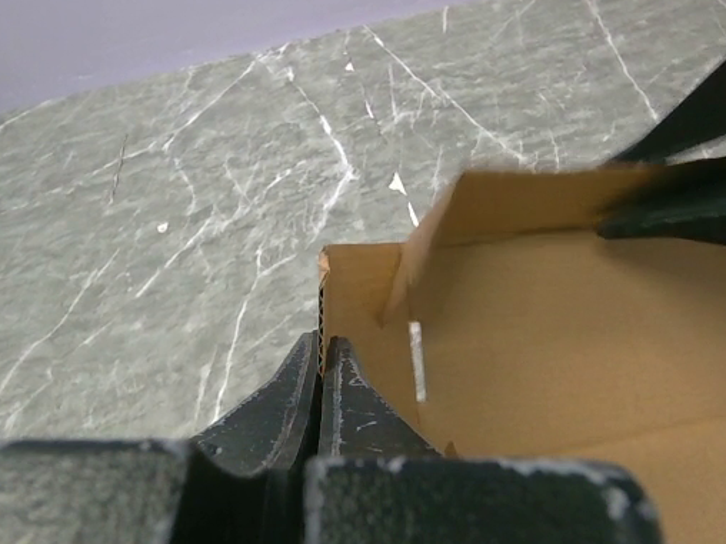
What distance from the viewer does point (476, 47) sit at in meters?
0.539

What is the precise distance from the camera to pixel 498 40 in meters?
0.542

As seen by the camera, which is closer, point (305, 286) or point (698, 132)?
point (698, 132)

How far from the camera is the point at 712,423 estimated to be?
0.233 meters

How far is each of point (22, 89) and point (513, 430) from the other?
632 mm

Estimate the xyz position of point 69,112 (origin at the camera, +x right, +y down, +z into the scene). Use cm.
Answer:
(-30.4, -16.5, 57.0)

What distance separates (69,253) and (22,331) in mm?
73

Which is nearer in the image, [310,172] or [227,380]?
[227,380]

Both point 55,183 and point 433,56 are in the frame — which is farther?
point 433,56

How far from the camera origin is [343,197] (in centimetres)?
40.9

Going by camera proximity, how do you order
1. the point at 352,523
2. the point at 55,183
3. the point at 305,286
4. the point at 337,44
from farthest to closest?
the point at 337,44 → the point at 55,183 → the point at 305,286 → the point at 352,523

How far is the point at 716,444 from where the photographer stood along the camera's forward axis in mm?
231

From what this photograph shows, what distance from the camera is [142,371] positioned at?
1.061ft

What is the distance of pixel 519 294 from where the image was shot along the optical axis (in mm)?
213

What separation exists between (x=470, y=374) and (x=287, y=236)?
21.0 centimetres

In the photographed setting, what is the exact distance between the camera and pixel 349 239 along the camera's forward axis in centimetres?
37.7

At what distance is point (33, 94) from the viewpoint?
60.4 cm

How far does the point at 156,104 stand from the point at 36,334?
28.5 centimetres

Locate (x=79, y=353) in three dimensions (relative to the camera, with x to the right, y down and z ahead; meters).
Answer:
(-0.176, 0.050, 0.340)

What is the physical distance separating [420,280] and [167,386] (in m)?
0.183

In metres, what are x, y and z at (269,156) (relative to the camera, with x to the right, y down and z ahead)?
(-0.077, -0.095, 0.459)

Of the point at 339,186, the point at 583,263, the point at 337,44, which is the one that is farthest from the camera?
the point at 337,44

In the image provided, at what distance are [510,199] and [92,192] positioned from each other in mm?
387
